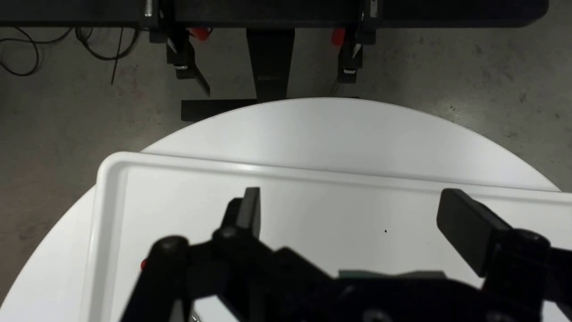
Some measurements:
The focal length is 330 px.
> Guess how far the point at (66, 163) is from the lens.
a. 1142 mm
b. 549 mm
a
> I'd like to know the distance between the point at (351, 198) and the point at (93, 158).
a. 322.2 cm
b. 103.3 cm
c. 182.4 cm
b
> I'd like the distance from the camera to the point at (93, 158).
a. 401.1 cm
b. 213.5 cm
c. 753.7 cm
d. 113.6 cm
d
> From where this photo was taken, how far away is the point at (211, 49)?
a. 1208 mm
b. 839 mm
a
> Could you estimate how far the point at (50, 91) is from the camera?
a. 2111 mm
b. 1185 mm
b
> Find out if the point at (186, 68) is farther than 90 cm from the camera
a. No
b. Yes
a
